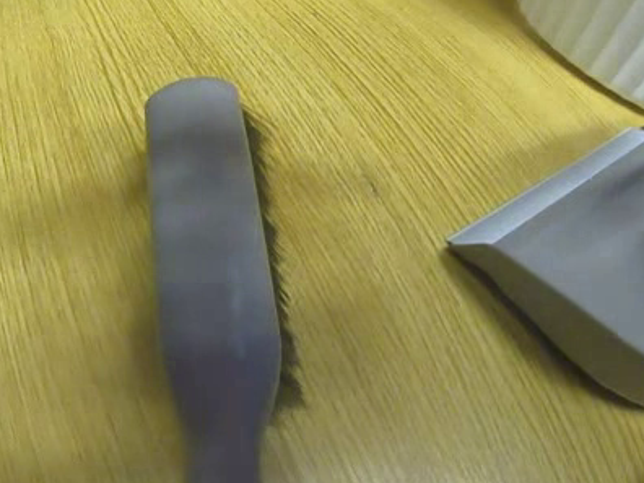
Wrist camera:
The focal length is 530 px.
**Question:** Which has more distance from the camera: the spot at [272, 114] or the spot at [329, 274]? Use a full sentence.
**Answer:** Between the spot at [329, 274] and the spot at [272, 114], the greater distance from the camera belongs to the spot at [272, 114].

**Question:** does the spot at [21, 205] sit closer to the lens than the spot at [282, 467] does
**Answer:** no

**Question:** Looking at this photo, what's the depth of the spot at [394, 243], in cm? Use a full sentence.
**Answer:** Measured from the camera, the spot at [394, 243] is 19.5 centimetres away.

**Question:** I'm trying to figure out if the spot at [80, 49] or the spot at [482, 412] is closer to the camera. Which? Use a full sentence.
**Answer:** Between the spot at [80, 49] and the spot at [482, 412], the lens is nearest to the spot at [482, 412].

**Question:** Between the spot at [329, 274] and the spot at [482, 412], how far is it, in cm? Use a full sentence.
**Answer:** The spot at [329, 274] lies at a distance from the spot at [482, 412] of about 7.8 centimetres.

